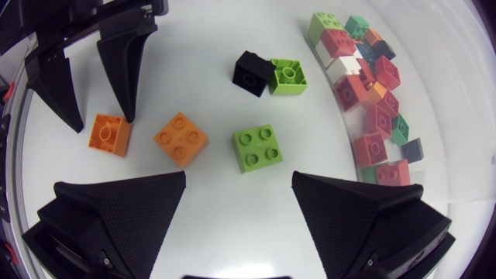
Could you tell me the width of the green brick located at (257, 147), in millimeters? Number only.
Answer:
32
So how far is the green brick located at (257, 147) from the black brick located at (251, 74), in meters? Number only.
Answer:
0.061
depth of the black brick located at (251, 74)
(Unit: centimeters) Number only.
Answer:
14.3
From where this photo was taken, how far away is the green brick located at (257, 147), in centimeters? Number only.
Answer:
13.3
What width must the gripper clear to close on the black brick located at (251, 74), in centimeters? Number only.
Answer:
3.1
